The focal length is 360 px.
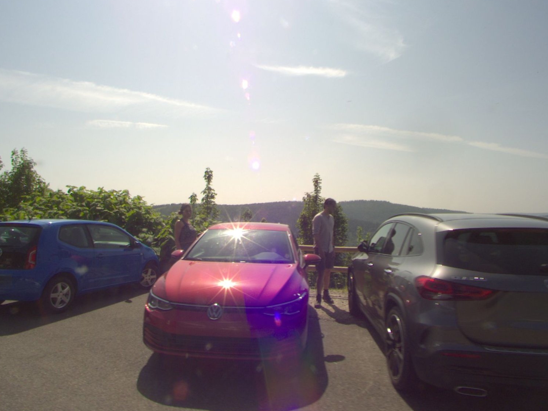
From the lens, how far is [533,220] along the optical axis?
3.40 m

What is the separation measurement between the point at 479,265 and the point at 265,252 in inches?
155

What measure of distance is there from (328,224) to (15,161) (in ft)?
62.1

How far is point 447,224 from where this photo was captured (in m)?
3.21

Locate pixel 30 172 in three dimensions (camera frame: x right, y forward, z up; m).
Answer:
(-12.56, 18.24, 1.65)

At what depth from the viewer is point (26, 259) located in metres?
5.37

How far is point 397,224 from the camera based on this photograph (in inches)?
168

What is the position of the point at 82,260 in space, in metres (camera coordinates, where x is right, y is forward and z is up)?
(-3.29, 6.05, -0.90)

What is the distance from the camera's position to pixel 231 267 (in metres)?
4.03

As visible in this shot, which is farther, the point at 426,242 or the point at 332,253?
the point at 332,253

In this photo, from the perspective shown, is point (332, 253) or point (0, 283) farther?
point (332, 253)

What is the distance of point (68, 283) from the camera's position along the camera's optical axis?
18.9 feet

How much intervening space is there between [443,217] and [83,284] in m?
5.62

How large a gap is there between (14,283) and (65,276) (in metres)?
0.76

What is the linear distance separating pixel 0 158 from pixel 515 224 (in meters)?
35.1

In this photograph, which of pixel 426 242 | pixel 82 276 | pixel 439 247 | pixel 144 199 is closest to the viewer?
pixel 439 247

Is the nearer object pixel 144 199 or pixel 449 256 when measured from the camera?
pixel 449 256

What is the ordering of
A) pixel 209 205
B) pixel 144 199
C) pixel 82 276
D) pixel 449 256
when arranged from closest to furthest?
pixel 449 256 → pixel 82 276 → pixel 144 199 → pixel 209 205

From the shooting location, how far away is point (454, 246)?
297cm

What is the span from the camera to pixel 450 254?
2.86 meters

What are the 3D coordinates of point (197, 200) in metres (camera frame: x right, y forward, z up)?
(-3.40, 15.94, 0.22)

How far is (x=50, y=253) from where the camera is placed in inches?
217

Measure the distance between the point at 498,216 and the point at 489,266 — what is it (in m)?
0.69
